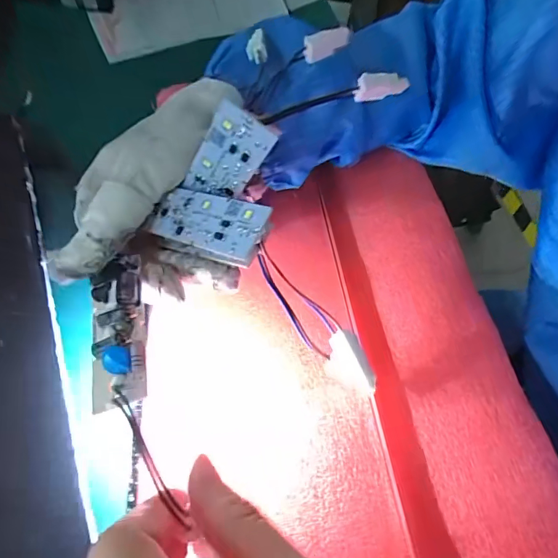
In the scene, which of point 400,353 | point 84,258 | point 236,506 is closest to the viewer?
point 236,506

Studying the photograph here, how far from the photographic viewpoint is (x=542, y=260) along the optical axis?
0.903ft

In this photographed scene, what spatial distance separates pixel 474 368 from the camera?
8.74 inches

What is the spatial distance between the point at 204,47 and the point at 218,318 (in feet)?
1.248

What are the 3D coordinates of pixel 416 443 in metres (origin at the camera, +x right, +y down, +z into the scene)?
(0.063, 0.076, 0.202)

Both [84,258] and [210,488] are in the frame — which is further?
[84,258]

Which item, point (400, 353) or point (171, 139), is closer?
point (171, 139)

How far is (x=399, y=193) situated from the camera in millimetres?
302

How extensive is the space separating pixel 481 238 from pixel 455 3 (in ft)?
3.454

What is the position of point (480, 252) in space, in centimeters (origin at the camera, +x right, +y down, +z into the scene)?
(56.8, -7.5, 123.1)

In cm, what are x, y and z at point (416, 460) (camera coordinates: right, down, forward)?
(6.2, 8.2, 19.8)

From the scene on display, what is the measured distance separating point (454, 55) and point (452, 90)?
2.1cm

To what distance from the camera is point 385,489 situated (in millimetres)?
191

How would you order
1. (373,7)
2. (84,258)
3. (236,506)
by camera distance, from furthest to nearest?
(373,7)
(84,258)
(236,506)

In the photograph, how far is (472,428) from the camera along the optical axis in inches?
8.07

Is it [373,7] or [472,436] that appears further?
[373,7]

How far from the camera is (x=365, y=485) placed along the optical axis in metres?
0.193

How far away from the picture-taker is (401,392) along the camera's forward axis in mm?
218

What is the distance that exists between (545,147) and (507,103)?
0.046 meters

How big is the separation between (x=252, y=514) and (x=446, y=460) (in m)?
0.108

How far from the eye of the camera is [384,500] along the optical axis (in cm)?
18.9

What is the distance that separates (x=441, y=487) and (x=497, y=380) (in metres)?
0.062

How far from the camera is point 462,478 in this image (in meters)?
0.192
